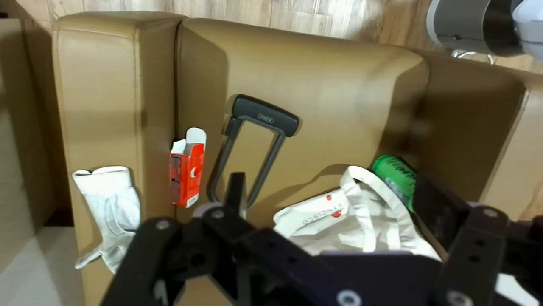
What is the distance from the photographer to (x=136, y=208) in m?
0.447

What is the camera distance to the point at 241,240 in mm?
93

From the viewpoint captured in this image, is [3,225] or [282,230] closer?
[282,230]

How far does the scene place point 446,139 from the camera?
650 millimetres

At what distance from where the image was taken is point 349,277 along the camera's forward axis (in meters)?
0.081

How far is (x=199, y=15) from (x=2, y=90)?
1.974 feet

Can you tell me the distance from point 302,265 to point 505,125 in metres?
0.575

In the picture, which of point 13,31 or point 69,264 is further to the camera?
point 69,264

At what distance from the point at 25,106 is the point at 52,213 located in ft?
1.387

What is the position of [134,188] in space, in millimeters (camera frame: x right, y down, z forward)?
(-199, 50, 444)

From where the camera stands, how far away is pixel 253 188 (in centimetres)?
72.1

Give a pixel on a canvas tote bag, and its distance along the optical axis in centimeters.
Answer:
(322, 212), 74.4 centimeters

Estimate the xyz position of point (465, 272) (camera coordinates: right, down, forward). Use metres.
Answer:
(0.048, 0.030, 0.078)

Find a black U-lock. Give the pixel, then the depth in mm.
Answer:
[265,114], 632 mm

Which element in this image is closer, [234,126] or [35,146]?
[234,126]

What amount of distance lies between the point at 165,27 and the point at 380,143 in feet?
1.690

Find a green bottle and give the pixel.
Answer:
(395, 176)

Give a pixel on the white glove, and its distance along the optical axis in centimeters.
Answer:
(111,212), 42.7 centimeters

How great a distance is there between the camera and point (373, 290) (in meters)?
0.082

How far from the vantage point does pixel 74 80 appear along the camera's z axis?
0.382 m

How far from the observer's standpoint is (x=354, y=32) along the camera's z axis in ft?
3.435

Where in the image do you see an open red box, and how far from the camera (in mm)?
(186, 172), 664 mm
